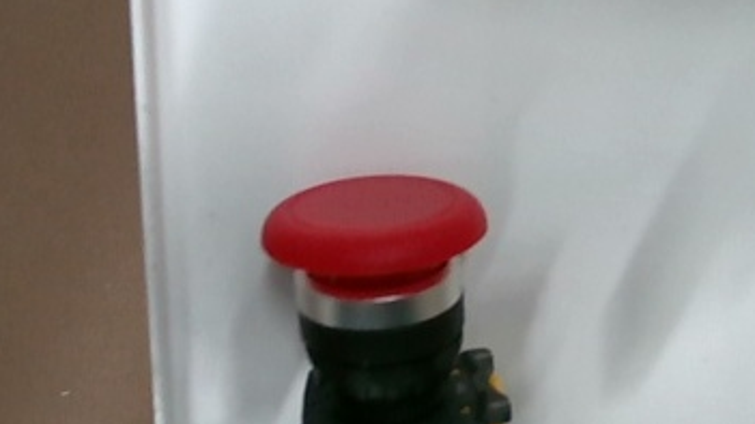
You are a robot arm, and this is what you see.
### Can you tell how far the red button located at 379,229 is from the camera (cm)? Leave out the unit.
13.3

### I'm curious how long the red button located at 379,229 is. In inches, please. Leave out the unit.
1.4

